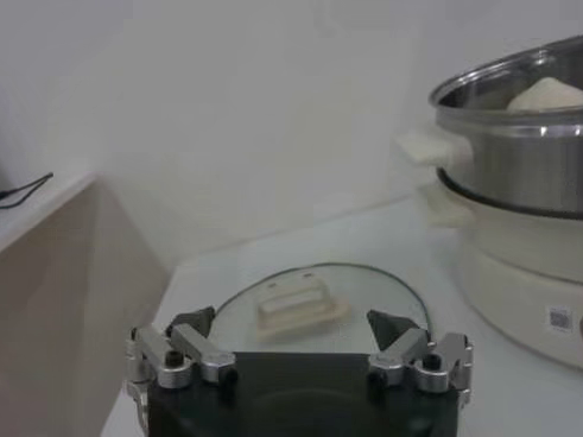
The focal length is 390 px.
Query: Judging by depth only, is the point at (122, 280) nearer to the viewer than the point at (40, 32)? Answer yes or no.
Result: no
Query: From this vantage point, how far off is the steamer located at (561, 154)? Tell me briefly.
Result: Approximately 0.243m.
Query: Any idea how far the point at (114, 292) is from the steamer located at (561, 154)? Answer in a sentence.
Result: They're about 0.735m apart.
Query: How far from the camera would you say the point at (10, 310) is? Tell me briefly.
Result: Approximately 0.746m.
